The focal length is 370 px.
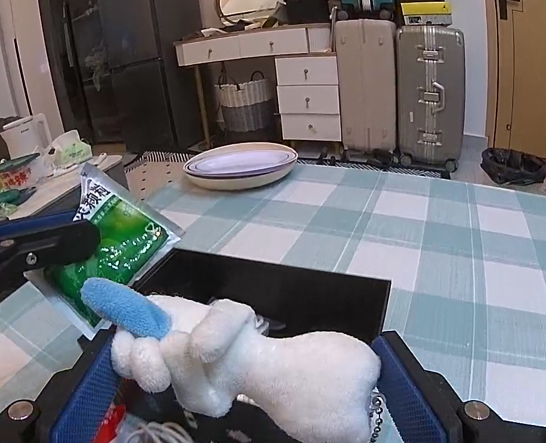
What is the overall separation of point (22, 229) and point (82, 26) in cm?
290.8

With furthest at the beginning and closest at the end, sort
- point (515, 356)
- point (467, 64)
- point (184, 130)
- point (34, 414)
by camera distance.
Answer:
point (184, 130), point (467, 64), point (515, 356), point (34, 414)

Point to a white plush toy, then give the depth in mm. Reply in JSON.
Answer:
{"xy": [290, 376], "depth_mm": 96}

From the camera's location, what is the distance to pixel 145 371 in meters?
0.089

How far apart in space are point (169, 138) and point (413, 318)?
2290mm

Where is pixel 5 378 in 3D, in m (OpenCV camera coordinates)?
(-0.244, 0.142, 0.247)

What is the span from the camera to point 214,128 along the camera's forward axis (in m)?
2.451

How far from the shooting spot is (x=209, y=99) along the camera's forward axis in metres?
2.353

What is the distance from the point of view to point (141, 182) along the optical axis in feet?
6.514

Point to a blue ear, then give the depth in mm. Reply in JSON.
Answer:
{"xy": [129, 309], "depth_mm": 103}

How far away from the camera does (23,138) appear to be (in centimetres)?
114.1

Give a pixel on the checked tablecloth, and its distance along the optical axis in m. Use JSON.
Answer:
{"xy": [470, 257], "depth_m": 0.368}

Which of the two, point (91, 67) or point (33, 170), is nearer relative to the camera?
point (33, 170)

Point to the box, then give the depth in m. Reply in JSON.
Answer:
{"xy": [290, 287], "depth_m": 0.265}

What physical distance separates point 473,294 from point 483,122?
83.14 inches

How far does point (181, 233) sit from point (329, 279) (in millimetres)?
107

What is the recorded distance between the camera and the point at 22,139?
1.139 meters

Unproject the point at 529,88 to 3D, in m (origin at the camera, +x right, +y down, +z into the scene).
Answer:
(1.560, -0.821, 1.712)

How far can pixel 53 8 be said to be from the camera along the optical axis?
223.8cm

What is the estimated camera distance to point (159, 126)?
91.40 inches
